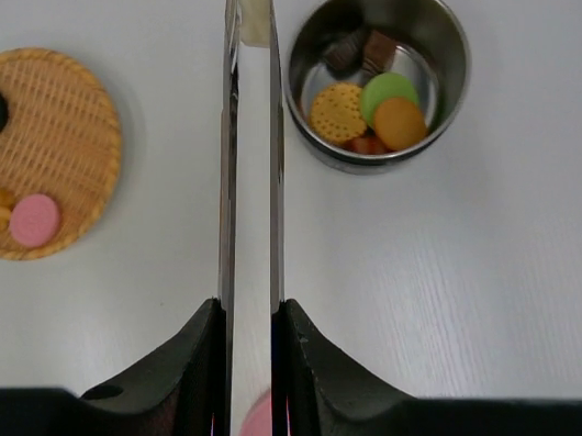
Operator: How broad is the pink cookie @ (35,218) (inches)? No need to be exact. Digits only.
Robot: 2
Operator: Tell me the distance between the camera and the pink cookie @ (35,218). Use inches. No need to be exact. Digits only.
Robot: 14
